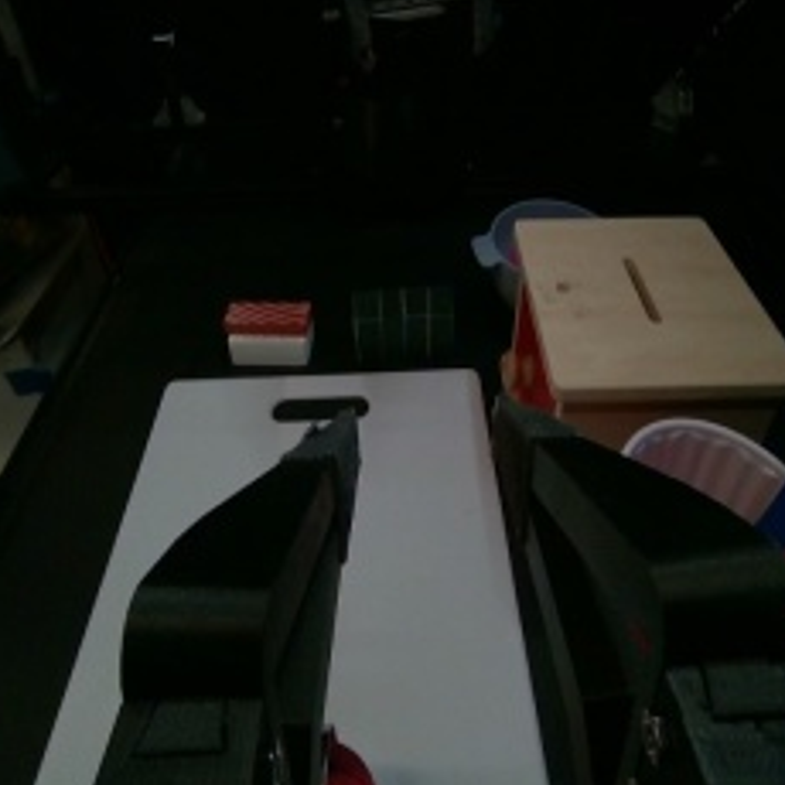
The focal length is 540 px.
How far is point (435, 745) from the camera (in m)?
0.283
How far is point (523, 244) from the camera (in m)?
0.391
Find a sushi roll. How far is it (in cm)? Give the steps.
Pixel: (407, 308)
Edge pixels: (353, 327), (452, 327)
Apparent size = 452 − 353 = 99 px
Physical size ≈ 8.6 cm
Depth = focal length × physical size ÷ apparent size = 540 × 8.6 ÷ 99 = 46.9 cm
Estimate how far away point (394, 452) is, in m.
0.413
